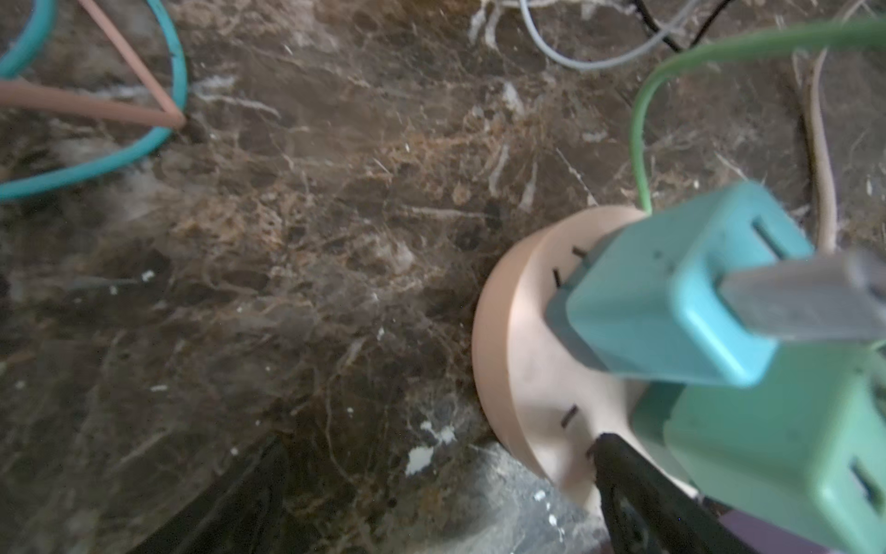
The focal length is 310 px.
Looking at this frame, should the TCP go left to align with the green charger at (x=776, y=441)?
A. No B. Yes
A
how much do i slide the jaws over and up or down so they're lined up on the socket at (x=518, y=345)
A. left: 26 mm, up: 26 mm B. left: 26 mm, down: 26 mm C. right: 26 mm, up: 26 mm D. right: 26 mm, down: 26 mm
C
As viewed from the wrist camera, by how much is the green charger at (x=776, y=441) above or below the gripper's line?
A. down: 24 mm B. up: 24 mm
B
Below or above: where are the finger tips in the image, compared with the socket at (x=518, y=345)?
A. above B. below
B
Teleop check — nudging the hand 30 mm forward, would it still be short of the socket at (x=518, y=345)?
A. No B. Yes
A
